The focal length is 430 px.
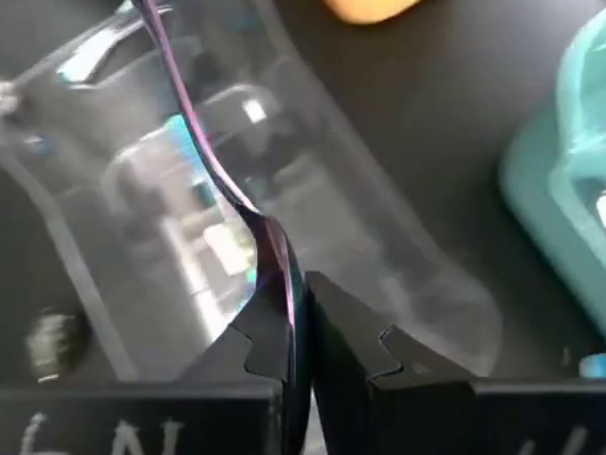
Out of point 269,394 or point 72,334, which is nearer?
point 269,394

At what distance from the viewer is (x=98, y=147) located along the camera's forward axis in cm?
29.7

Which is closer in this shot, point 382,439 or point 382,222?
point 382,439

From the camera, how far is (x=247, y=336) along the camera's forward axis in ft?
0.230

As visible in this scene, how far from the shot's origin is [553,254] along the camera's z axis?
0.911 feet

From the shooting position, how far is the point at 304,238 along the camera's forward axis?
30.8 centimetres

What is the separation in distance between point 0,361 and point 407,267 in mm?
303

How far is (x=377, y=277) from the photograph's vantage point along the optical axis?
301mm

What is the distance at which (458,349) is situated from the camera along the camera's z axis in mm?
292

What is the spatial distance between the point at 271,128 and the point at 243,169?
1.50 inches

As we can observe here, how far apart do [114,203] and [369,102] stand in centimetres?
20.7

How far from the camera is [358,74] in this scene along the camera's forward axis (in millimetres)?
331

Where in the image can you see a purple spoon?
(200, 141)

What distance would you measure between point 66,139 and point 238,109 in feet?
0.411

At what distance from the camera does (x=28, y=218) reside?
0.320 m

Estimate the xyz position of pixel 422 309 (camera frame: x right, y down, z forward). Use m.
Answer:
(0.079, 0.055, 0.297)

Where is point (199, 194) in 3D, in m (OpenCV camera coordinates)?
(-0.077, -0.025, 0.316)

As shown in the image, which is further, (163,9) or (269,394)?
(163,9)
